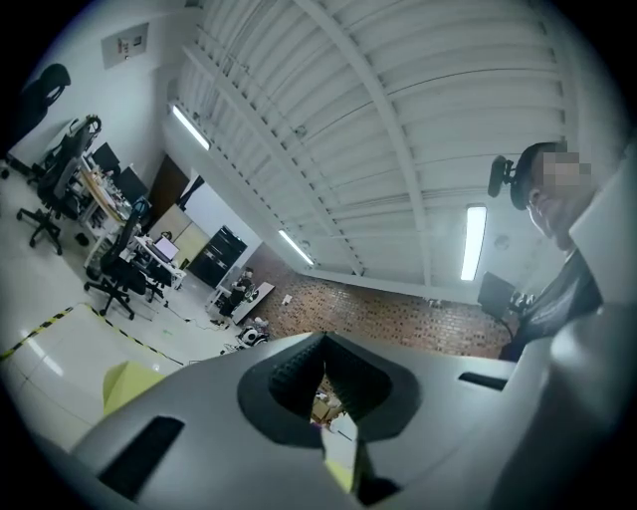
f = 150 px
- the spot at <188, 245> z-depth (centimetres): 416
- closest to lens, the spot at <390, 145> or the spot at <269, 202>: spot at <390, 145>
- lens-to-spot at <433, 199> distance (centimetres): 151
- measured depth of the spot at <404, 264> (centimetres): 270
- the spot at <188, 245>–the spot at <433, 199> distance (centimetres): 649
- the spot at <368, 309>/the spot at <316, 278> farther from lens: spot at <316, 278>
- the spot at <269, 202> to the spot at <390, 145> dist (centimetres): 277
